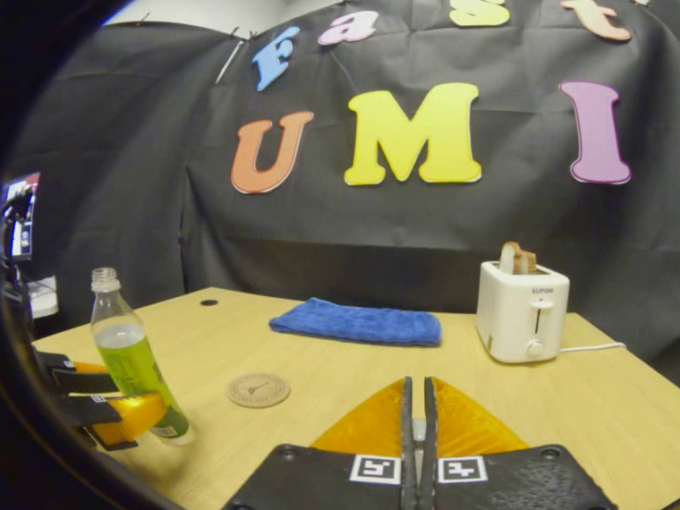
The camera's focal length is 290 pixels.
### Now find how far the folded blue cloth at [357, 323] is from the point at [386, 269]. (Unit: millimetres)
approximately 177 millimetres

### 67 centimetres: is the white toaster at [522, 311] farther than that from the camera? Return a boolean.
false

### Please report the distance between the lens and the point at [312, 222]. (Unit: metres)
approximately 0.754 metres

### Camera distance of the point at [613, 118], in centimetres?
approximately 33.4 centimetres

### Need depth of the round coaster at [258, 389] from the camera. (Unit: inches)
approximately 13.7 inches

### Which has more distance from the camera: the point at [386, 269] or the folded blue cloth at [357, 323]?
the point at [386, 269]

